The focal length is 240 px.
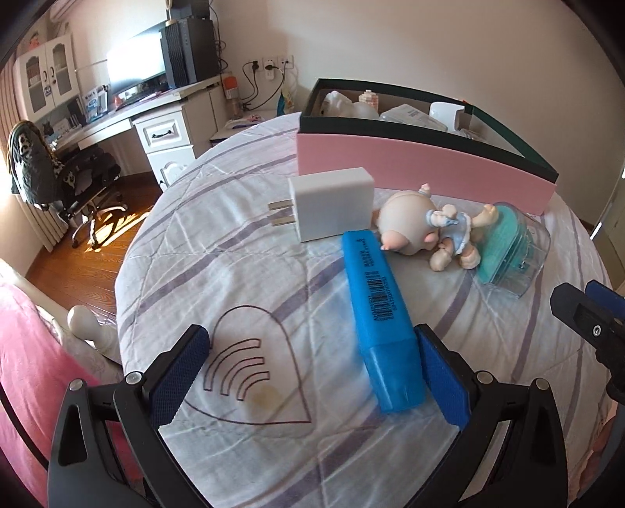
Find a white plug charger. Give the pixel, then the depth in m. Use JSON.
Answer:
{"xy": [332, 208], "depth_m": 0.141}

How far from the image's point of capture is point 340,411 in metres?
0.087

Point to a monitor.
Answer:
[136,70]

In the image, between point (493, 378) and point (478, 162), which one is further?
point (478, 162)

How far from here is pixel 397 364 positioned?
0.287 ft

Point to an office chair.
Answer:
(58, 172)

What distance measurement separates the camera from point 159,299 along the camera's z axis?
12.4 centimetres

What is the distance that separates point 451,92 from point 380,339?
1566 mm

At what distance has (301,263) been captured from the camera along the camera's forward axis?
14.1cm

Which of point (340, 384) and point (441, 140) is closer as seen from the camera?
point (340, 384)

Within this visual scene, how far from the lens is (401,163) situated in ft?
0.574

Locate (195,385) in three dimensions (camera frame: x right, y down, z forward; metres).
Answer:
(-0.052, 0.061, 0.093)

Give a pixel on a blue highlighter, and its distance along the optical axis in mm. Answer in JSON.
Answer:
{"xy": [381, 308], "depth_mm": 105}

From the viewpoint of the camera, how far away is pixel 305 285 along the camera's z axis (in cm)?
13.1

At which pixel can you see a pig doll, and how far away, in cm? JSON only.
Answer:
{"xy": [425, 231], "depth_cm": 12.4}

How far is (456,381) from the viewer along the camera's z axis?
6.2 cm

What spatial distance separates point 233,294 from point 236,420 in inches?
2.64

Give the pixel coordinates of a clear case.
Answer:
(512, 250)

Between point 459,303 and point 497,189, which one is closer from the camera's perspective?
point 459,303

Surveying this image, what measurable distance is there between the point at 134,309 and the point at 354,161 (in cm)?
19.2

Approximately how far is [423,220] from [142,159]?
219.0 cm

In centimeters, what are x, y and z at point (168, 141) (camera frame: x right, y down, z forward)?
(-62.6, -52.3, 87.0)

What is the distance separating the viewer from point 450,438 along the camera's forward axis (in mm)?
71
